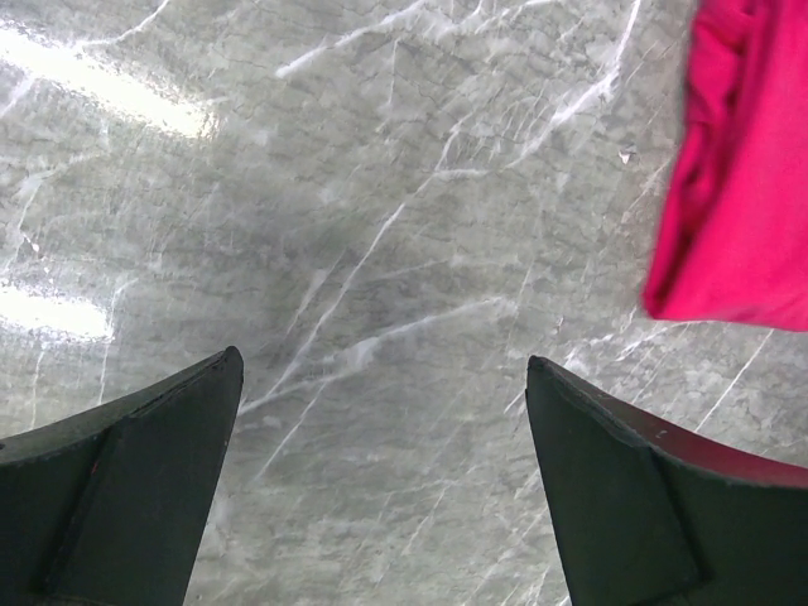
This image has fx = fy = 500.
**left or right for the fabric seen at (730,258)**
Right, that's it.

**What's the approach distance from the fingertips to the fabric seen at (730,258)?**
Around 12.1 cm to go.

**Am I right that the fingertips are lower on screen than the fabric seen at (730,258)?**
Yes.

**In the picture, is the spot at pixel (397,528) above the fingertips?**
No.

